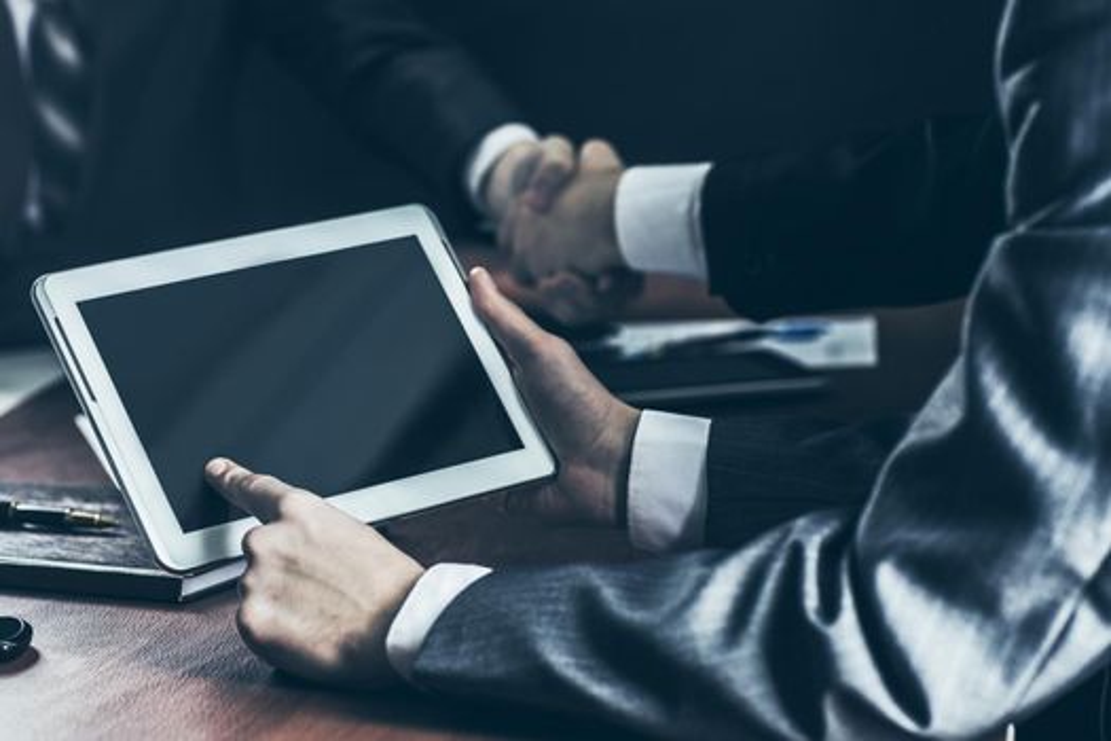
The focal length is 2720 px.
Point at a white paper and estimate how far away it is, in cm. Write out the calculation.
Pixel: (805, 352)
Opposite edges: (606, 339), (877, 346)
Apparent size = √((877 - 606)² + (346 - 339)²) = 271 px
True size ≈ 19.2 cm
Depth = focal length × true size / apparent size = 2720 × 19.2 / 271 = 192.7 cm
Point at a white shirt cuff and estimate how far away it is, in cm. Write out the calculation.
Pixel: (667, 483)
Opposite edges: (663, 551), (674, 416)
Apparent size = √((674 - 663)² + (551 - 416)²) = 135 px
True size ≈ 7.6 cm
Depth = focal length × true size / apparent size = 2720 × 7.6 / 135 = 153.1 cm
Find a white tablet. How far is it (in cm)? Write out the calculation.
Pixel: (293, 377)
Opposite edges: (64, 365), (513, 386)
Apparent size = √((513 - 64)² + (386 - 365)²) = 449 px
True size ≈ 24.2 cm
Depth = focal length × true size / apparent size = 2720 × 24.2 / 449 = 146.6 cm
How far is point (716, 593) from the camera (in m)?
1.281
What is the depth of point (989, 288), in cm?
125.7
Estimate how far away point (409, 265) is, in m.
1.504
